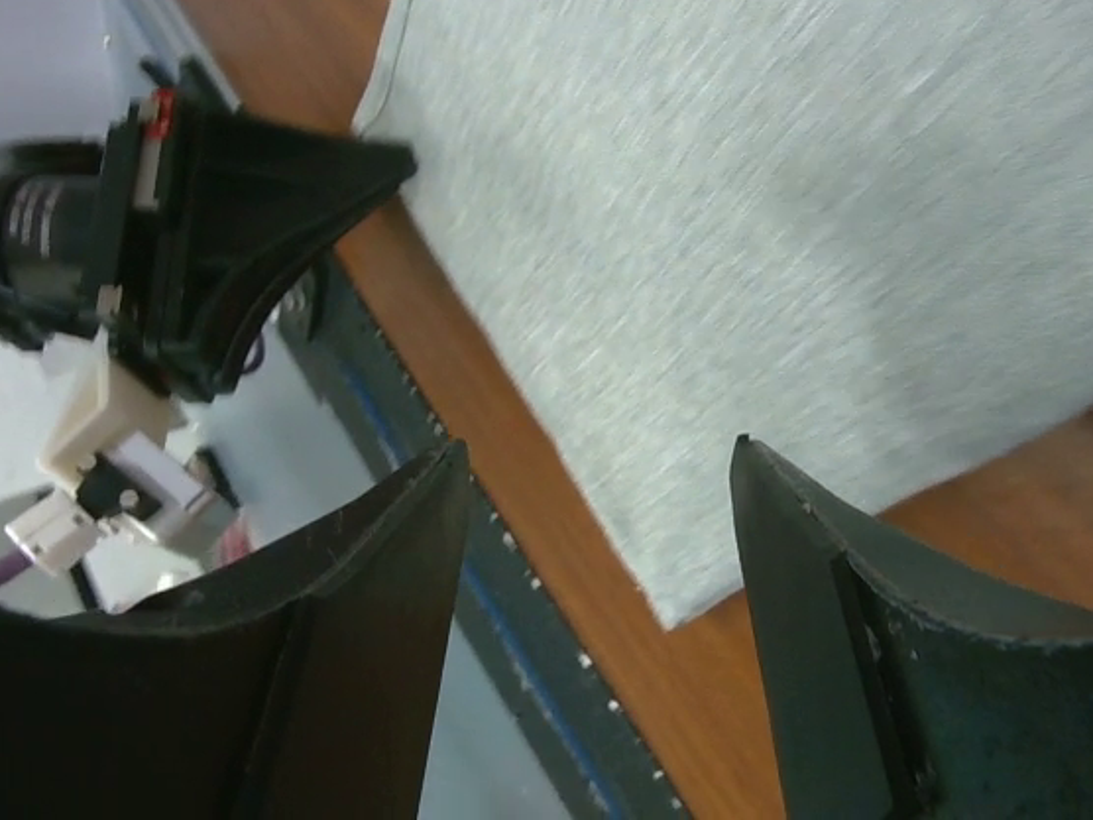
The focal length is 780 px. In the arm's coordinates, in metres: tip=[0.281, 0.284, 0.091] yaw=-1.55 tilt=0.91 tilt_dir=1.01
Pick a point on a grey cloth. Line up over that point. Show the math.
Grey cloth: at (818, 166)
Going straight down, the gripper lands at: (823, 345)
Gap right in the image ≈ -0.005 m
Gap up in the image ≈ 0.045 m
Image right, in the arm's axes = (cos(yaw), sin(yaw)) = (cos(-1.55), sin(-1.55)) = (0.021, -1.000)
Image up, in the arm's axes = (-sin(yaw), cos(yaw)) = (1.000, 0.021)
Move = gap right × image right + gap up × image up = -0.005 × (0.021, -1.000) + 0.045 × (1.000, 0.021) = (0.045, 0.006) m
Goal = tip + move = (0.281, 0.284) + (0.045, 0.006) = (0.326, 0.290) m
Distance to move = √(0.045² + 0.006²) = 0.045 m
Lined up before moving (within 0.02 m)? 0.045 ≥ 0.02, so no
